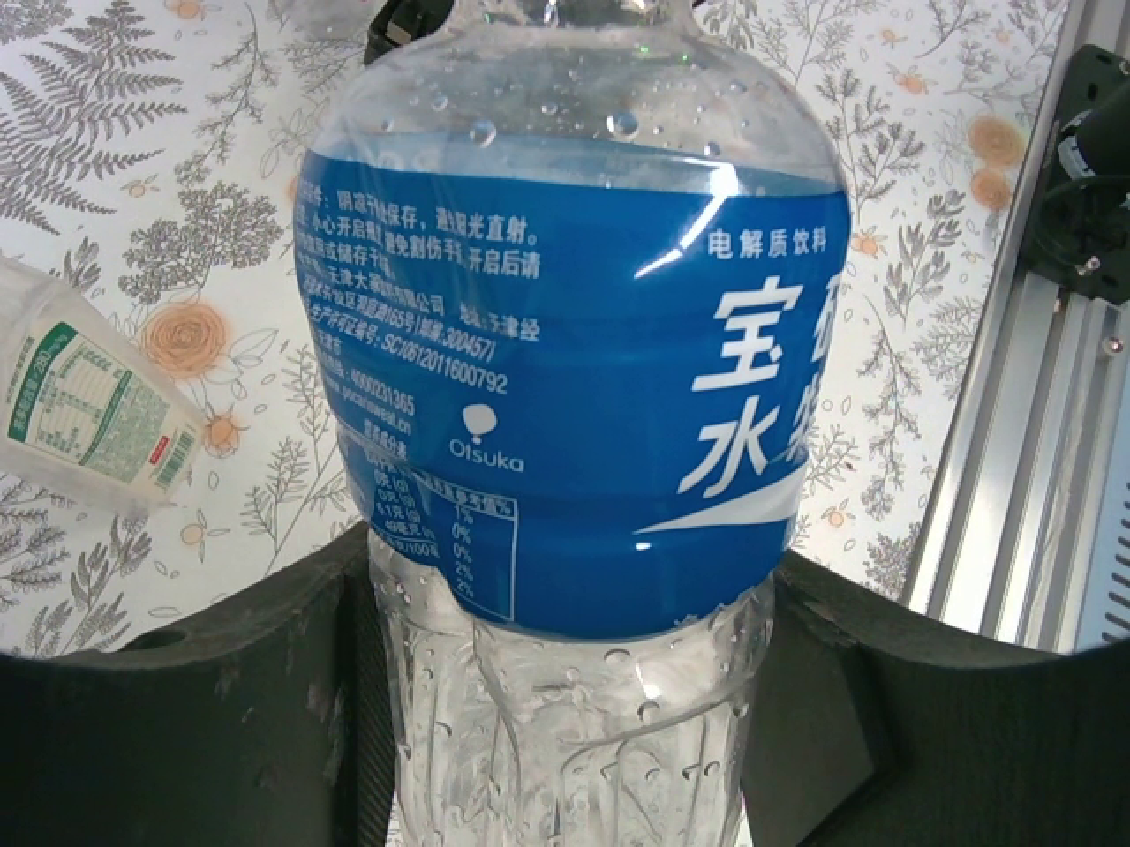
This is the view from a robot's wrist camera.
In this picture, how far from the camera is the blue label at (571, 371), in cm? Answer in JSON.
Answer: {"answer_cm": 6.2}
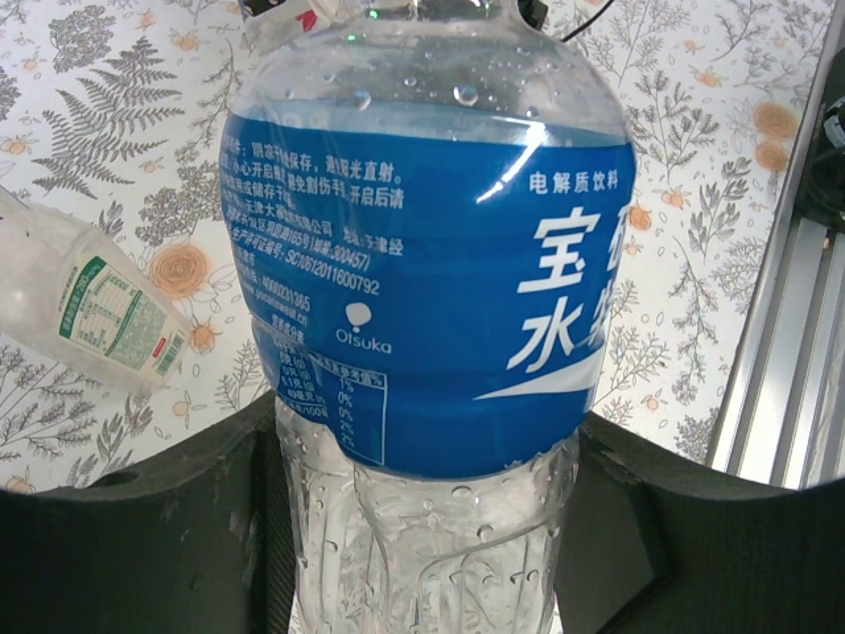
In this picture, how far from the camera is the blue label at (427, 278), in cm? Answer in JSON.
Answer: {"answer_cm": 6.1}
